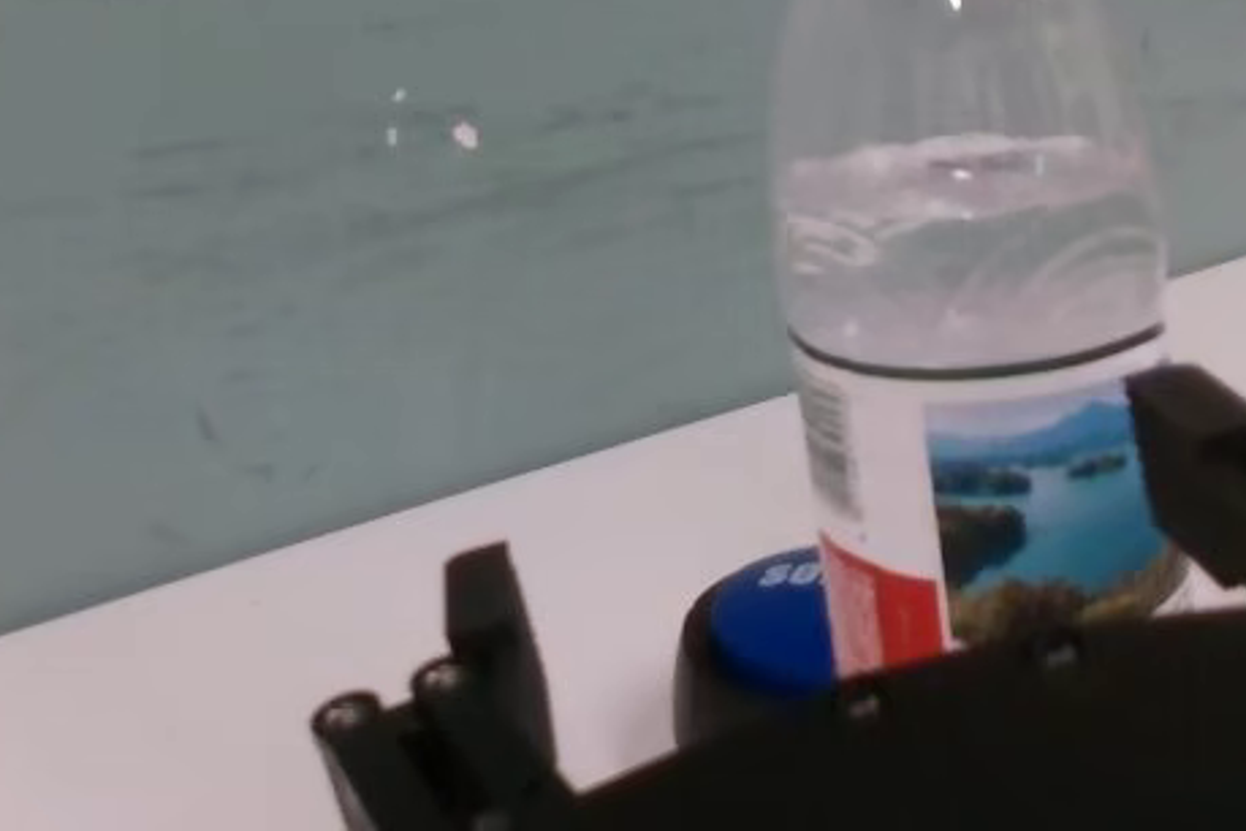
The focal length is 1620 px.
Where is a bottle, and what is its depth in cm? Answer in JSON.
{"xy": [962, 172], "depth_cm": 25.9}
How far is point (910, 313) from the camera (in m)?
0.262
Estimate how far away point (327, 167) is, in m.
0.528
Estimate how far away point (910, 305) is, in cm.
26.2
